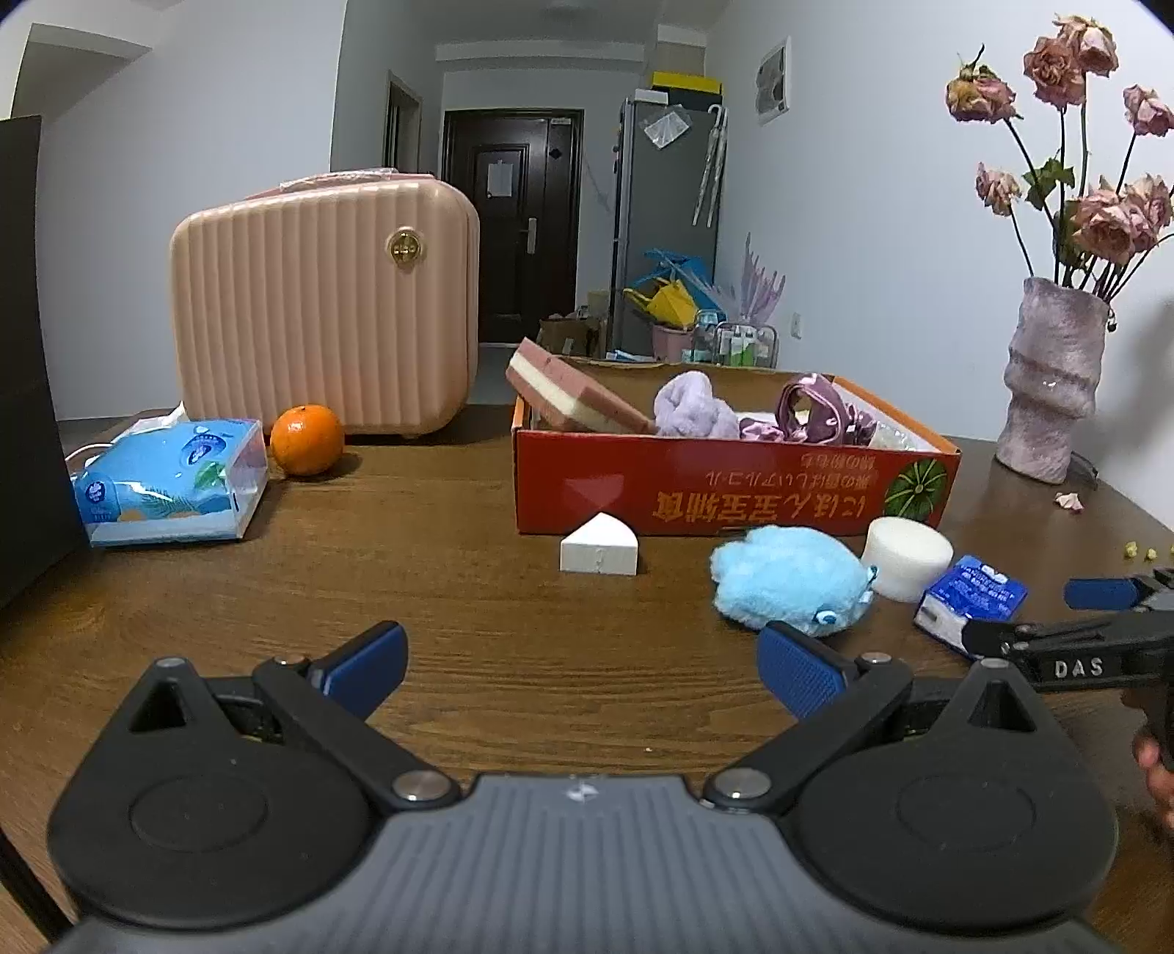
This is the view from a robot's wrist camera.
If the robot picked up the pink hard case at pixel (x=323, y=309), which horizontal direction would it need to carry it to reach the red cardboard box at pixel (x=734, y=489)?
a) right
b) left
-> a) right
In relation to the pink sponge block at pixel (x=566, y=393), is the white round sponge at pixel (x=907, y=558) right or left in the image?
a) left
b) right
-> b) right
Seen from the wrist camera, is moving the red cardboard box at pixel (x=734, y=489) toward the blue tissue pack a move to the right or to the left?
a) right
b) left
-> a) right
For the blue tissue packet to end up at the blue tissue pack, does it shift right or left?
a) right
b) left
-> a) right
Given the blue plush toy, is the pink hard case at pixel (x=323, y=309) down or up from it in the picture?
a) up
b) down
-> a) up
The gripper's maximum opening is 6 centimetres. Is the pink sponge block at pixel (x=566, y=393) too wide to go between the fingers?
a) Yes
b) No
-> b) No
